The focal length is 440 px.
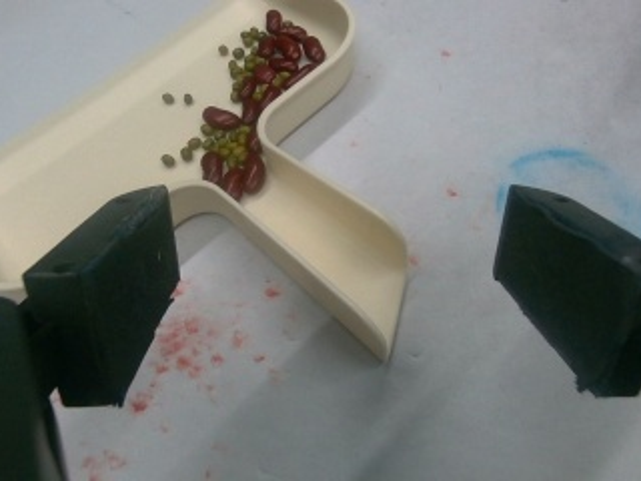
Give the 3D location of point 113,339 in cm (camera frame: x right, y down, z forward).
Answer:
(-3.5, 1.7, 7.3)

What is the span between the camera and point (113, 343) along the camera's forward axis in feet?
0.238

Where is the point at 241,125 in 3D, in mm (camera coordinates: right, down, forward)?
(-32, -46, 173)

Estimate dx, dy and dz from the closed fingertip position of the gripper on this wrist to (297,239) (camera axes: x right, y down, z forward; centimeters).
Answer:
(-1.1, 0.4, 3.9)

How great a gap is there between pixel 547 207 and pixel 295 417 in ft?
0.268

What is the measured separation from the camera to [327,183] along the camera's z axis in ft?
0.456

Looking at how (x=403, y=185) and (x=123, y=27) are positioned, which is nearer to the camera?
(x=403, y=185)

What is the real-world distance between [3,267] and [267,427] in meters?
0.119

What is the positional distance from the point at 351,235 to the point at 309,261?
16 mm

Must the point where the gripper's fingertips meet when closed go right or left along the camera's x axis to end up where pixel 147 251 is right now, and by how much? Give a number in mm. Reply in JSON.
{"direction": "left", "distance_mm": 37}

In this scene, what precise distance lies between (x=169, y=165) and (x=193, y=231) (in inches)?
1.37

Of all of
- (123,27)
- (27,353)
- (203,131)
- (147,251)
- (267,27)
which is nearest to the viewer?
(27,353)

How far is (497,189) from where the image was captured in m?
0.146

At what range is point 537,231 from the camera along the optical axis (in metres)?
0.087

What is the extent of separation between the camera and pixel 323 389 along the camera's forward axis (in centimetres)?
12.1

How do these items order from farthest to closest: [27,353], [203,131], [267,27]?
[267,27], [203,131], [27,353]

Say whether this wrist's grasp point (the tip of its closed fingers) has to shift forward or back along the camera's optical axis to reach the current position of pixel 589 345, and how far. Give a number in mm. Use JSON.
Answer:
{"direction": "back", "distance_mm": 32}

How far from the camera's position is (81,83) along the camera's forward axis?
0.692 feet

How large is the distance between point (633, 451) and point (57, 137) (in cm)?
23.2

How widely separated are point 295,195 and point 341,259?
0.100 feet

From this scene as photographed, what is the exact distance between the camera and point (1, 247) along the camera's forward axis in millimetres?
164

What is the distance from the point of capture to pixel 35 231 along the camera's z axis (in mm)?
166

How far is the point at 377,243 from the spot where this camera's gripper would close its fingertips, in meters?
0.034

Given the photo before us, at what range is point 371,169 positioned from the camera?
15.8 centimetres

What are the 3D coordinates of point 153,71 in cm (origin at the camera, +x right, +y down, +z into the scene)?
(-7.9, -8.0, 20.3)

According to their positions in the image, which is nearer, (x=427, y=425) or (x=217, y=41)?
(x=427, y=425)

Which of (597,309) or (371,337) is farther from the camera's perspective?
(371,337)
